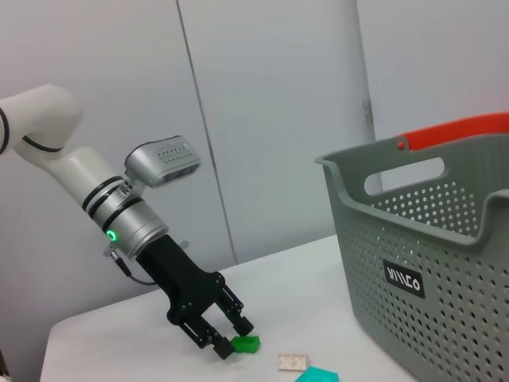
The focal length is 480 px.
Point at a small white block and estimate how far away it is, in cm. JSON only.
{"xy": [290, 362], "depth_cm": 52.1}
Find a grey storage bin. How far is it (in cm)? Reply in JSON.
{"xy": [425, 244], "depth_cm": 36.3}
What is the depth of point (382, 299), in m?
0.465
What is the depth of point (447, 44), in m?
0.667
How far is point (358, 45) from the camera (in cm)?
86.9
